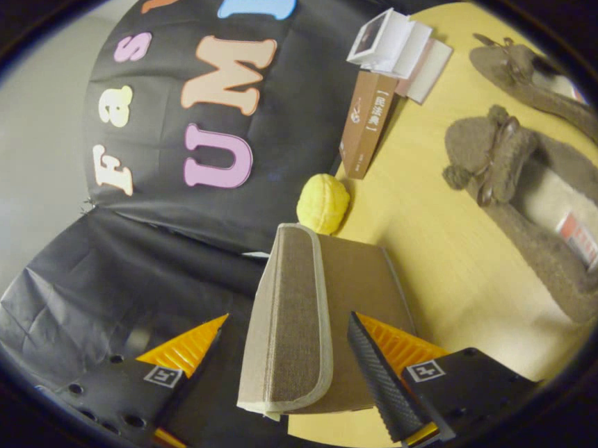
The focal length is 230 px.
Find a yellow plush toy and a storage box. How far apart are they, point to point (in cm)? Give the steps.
Yellow plush toy: pixel (324, 201), depth: about 50.6 cm
Storage box: pixel (330, 277), depth: about 25.5 cm
Offset in the image plane: about 14.0 cm
Depth offset = 50.6 - 25.5 = 25.1 cm
Total distance = sqrt(offset in the image plane^2 + depth offset^2) = sqrt(14.0^2 + 25.1^2) = 28.7 cm
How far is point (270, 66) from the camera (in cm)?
59.1
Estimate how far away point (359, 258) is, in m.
0.30
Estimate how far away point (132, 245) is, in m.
0.91
